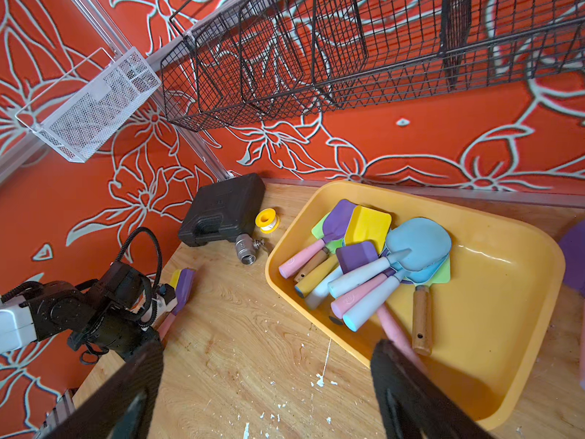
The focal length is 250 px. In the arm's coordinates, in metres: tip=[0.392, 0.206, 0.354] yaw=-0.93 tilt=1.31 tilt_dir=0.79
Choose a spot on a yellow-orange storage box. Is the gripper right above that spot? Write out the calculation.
Yellow-orange storage box: pixel (486, 304)
Going straight down, the gripper lands: below the picture
Gap right in the picture ≈ 0.157 m
Gap up in the picture ≈ 0.131 m
Picture right, in the arm's axes = (cos(yaw), sin(yaw)) = (cos(-0.93), sin(-0.93)) = (0.598, -0.802)
Picture up, in the arm's axes = (-sin(yaw), cos(yaw)) = (0.802, 0.598)
Move = gap right · picture right + gap up · picture up = 0.157 · (0.598, -0.802) + 0.131 · (0.802, 0.598) = (0.199, -0.048) m
New position = tip + move = (0.392, 0.206) + (0.199, -0.048) = (0.591, 0.158) m
Length of the move = √(0.199² + (-0.048)²) = 0.205 m
Lined up (within 0.02 m)? 0.205 ≥ 0.02, so no
